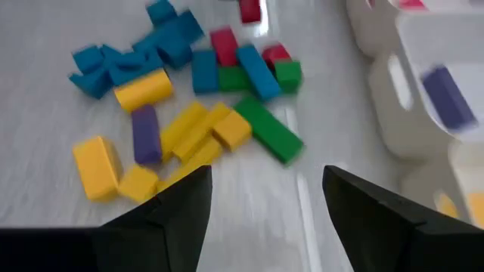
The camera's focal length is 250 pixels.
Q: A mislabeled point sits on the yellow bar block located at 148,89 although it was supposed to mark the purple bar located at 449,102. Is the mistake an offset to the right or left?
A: left
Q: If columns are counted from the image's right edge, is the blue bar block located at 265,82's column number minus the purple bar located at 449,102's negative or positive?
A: positive
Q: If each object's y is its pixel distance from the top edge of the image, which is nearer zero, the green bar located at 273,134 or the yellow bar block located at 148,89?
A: the yellow bar block
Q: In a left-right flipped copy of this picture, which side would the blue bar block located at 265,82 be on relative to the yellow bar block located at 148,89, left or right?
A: left
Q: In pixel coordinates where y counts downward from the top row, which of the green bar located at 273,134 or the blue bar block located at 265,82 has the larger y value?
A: the green bar
